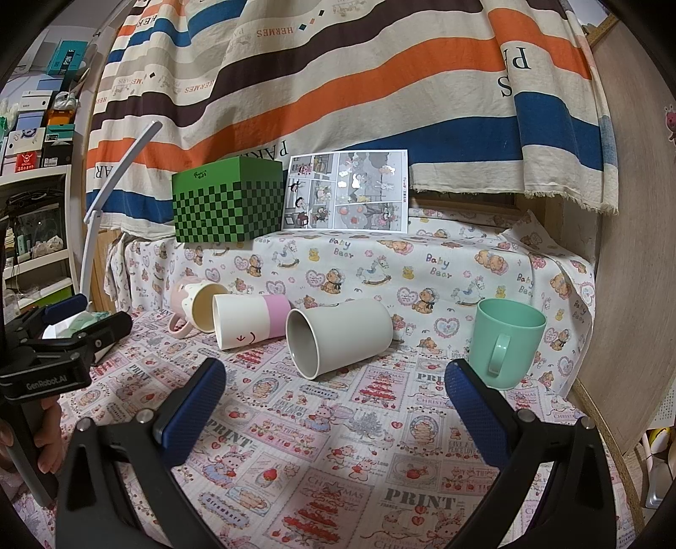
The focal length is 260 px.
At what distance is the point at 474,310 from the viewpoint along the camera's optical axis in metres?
0.312

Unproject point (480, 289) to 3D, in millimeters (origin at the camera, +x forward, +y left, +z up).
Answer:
(301, -187, -6)

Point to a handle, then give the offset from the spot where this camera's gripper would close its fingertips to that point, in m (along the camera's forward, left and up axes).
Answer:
[181,331], offset (0.221, 0.243, -0.036)

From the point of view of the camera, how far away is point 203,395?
0.267 feet

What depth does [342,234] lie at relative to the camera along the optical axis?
0.398 meters

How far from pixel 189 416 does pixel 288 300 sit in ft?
1.003

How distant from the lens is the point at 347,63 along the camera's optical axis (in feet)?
1.140

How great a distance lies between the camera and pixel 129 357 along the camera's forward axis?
286 millimetres

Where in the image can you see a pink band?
[279,315]

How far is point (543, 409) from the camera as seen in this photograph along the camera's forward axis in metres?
0.200

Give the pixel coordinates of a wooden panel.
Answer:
(625,253)

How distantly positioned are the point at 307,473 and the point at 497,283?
1.002ft

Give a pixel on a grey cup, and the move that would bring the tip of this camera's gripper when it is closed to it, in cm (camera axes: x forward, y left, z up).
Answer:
(338, 338), offset (14.2, -0.1, -2.0)

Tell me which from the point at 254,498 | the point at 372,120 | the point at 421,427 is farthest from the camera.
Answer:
the point at 372,120

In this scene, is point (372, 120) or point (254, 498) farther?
point (372, 120)

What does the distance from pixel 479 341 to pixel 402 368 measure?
102 mm

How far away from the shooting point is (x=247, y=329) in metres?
0.327

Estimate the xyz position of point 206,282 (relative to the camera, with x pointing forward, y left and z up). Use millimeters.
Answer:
(375, 205, 3)

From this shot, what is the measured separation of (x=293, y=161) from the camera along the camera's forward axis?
0.468 meters

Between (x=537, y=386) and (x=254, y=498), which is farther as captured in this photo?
(x=537, y=386)

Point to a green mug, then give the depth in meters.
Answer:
(505, 342), 0.206 meters

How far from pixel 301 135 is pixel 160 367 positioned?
475mm
